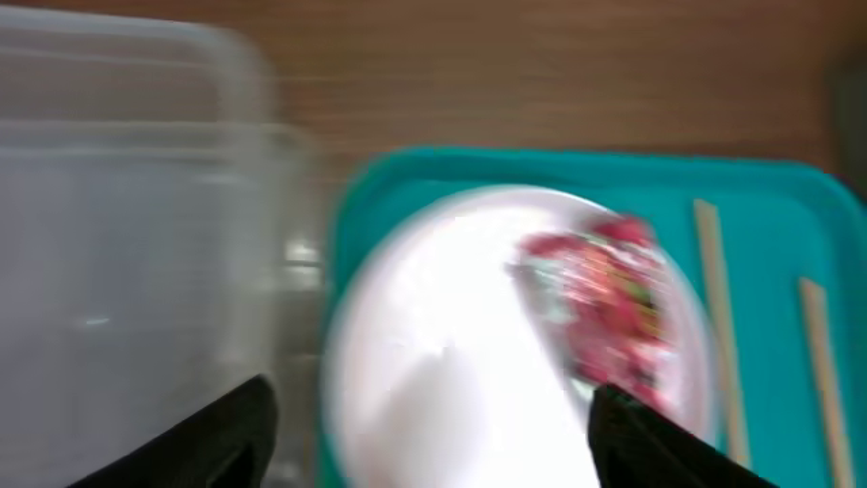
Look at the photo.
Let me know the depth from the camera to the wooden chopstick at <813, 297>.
Approx. 25.1 cm.
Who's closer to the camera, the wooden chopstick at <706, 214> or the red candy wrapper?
The red candy wrapper.
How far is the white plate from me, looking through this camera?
Approx. 22.1 cm.
